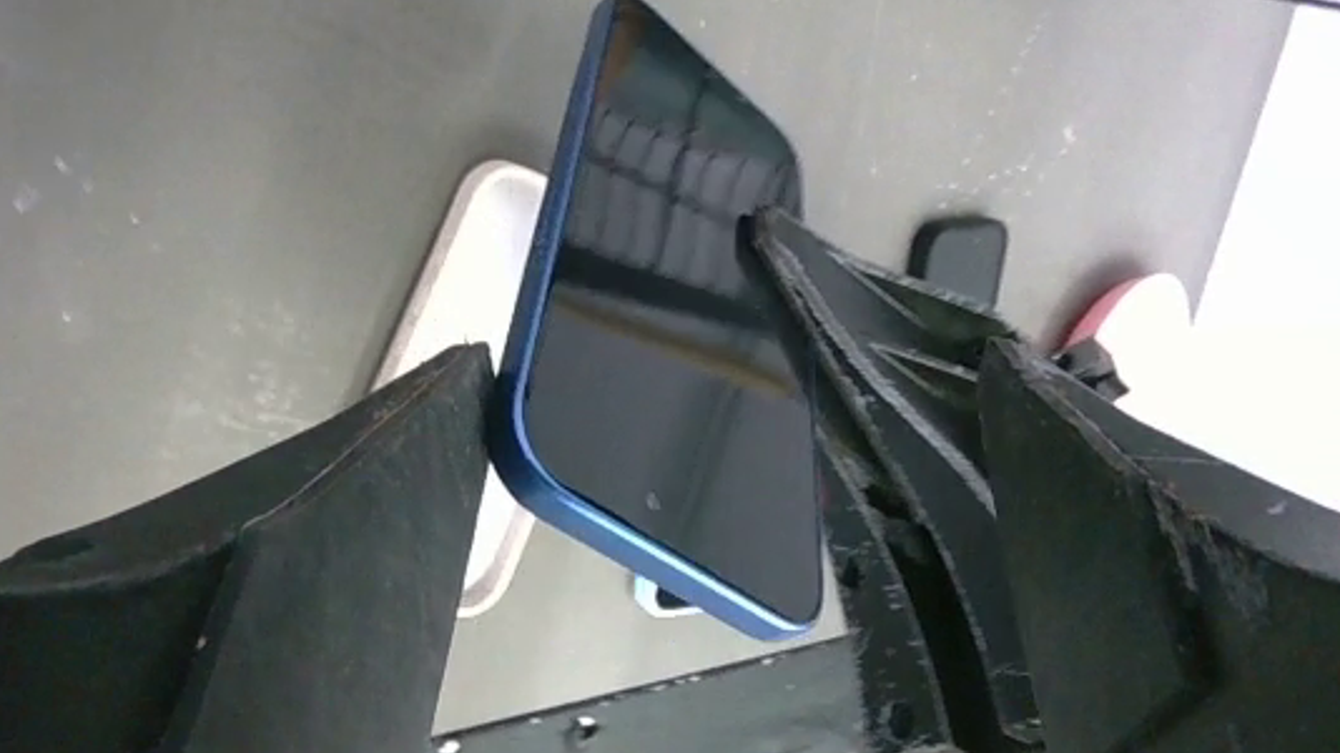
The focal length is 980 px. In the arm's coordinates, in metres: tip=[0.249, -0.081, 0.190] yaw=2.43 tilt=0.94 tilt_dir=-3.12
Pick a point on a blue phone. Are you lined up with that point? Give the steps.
Blue phone: at (651, 420)
Where the gripper would land if lowered straight down: (609, 313)
Gap right in the image ≈ 0.000 m
Gap up in the image ≈ -0.016 m
Image right, in the arm's axes = (cos(yaw), sin(yaw)) = (cos(2.43), sin(2.43)) = (-0.757, 0.653)
Image up, in the arm's axes = (-sin(yaw), cos(yaw)) = (-0.653, -0.757)
Move = gap right × image right + gap up × image up = 0.000 × (-0.757, 0.653) + (-0.016) × (-0.653, -0.757) = (0.010, 0.012) m
New position = tip + move = (0.249, -0.081) + (0.010, 0.012) = (0.259, -0.069) m
Distance to move = √(0.010² + 0.012²) = 0.016 m
Lined up (within 0.02 m)? 0.016 < 0.02, so yes
